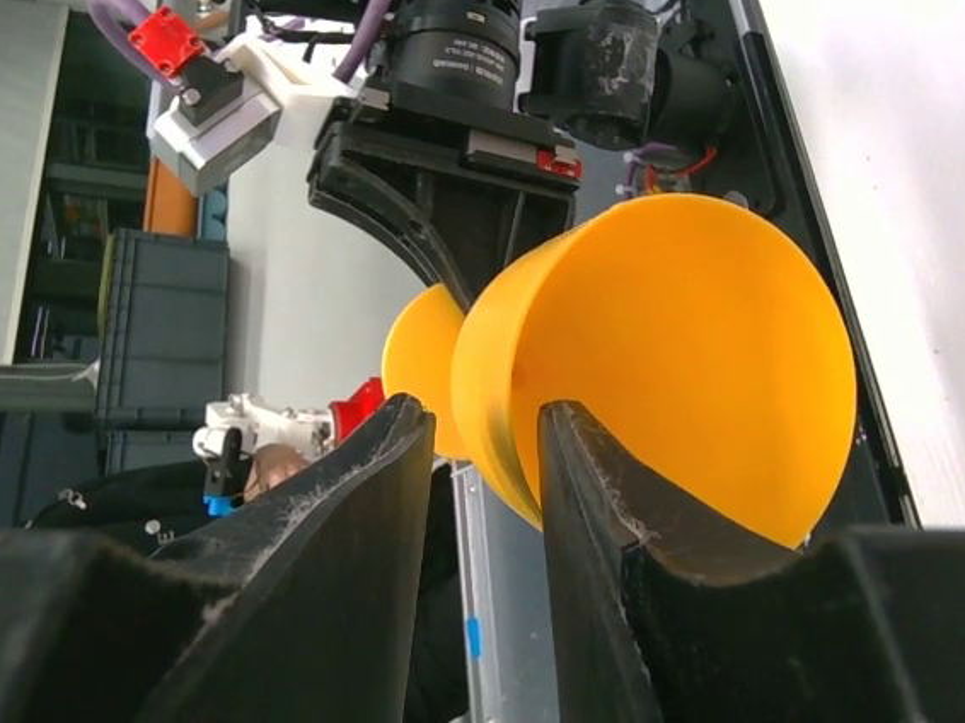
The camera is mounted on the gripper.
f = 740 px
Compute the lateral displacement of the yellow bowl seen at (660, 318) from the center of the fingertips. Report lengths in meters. 0.041 m right
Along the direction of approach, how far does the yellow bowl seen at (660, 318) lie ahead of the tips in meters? 0.028 m
